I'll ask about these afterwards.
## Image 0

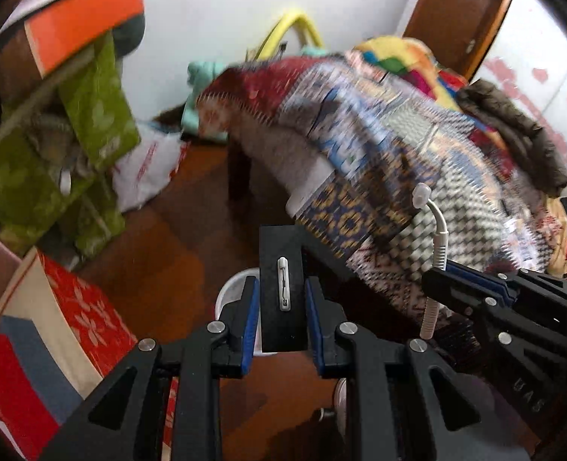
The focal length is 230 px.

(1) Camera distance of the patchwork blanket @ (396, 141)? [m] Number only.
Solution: 0.344
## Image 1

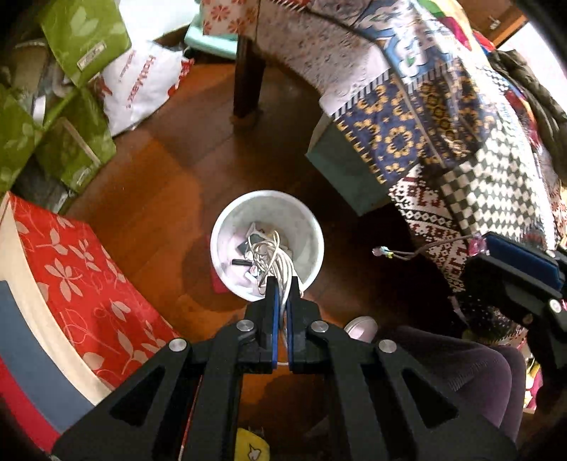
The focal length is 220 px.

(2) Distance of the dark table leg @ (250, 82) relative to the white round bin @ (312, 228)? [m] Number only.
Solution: 0.384
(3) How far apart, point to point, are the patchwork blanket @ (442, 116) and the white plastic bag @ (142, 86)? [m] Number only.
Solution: 0.696
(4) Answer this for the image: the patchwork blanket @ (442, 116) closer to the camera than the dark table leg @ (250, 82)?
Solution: yes
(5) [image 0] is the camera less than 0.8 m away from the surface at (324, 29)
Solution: no
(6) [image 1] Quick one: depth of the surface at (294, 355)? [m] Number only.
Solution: 0.066
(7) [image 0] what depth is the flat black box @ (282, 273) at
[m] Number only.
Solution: 0.123
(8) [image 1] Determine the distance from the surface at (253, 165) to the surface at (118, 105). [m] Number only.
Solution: 0.459
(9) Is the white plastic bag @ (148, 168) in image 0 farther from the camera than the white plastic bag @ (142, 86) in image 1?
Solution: yes
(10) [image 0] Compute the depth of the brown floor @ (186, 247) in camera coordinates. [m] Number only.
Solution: 0.677
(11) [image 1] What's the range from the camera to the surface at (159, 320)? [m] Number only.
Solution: 0.416
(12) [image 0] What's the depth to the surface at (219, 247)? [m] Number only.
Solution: 0.699
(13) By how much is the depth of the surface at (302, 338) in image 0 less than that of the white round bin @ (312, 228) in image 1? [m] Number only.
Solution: 0.260
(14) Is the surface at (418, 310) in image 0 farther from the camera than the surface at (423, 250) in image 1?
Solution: yes
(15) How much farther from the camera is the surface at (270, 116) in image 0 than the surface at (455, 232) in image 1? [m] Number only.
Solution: 0.132
